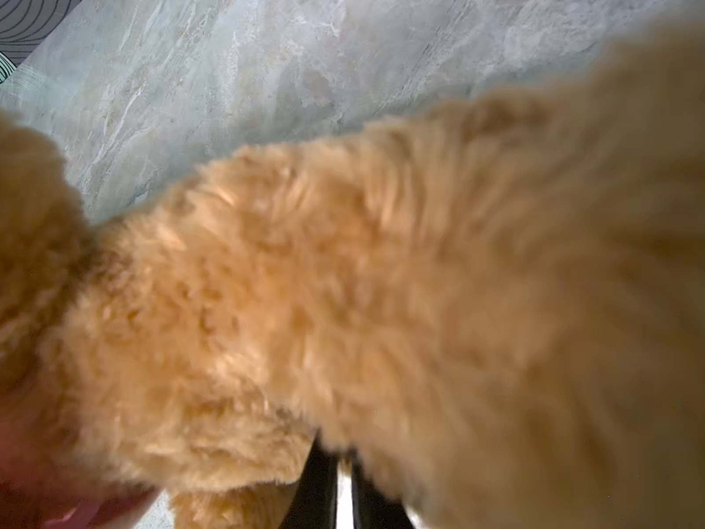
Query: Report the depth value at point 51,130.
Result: About 35.5cm
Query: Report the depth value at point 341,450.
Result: About 8.0cm
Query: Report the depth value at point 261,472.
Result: About 10.3cm
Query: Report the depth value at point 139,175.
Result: About 24.5cm
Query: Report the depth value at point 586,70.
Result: About 11.3cm
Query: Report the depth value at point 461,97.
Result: About 13.2cm
